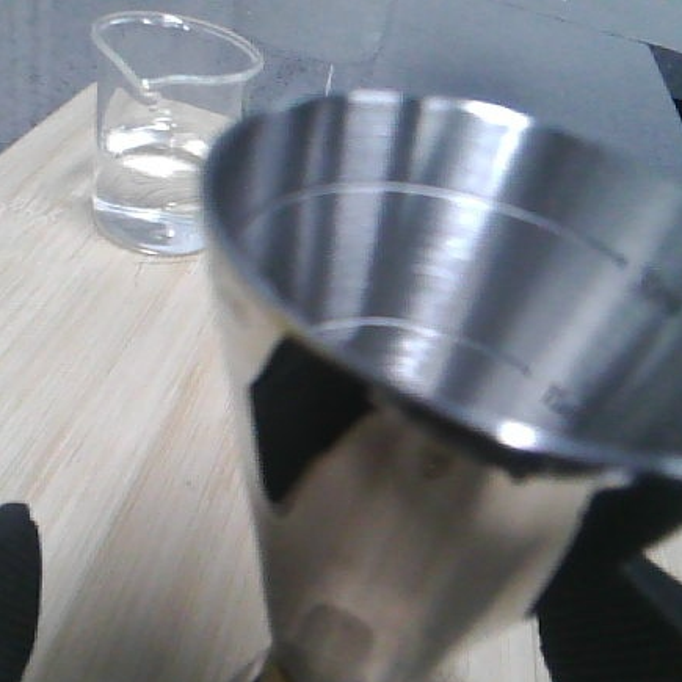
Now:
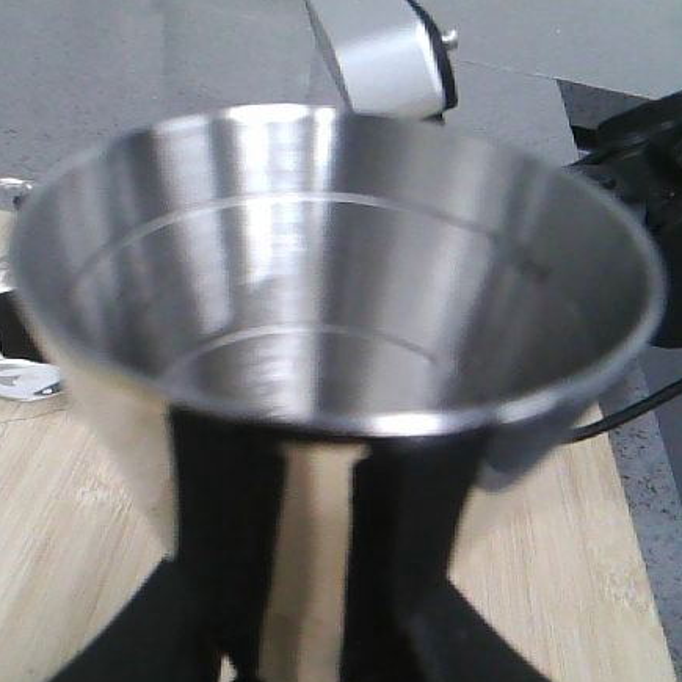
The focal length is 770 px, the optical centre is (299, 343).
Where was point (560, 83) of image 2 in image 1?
[653, 49]
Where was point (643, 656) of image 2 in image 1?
out of view
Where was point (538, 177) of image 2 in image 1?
moved
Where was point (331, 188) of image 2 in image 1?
moved
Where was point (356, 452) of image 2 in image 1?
moved
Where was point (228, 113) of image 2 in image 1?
moved
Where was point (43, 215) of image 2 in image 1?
moved
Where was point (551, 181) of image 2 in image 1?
moved
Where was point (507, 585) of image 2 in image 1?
hidden
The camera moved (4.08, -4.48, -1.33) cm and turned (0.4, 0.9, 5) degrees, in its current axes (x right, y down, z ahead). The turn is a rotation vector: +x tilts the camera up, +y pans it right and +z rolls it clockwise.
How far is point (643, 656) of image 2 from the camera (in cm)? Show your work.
Same point in image 1: out of view, so can't triangulate
Estimated depth ≈ 22.1 cm
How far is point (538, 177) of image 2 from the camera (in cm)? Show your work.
Same point in image 1: it moved, so can't triangulate
Estimated depth ≈ 8.8 cm
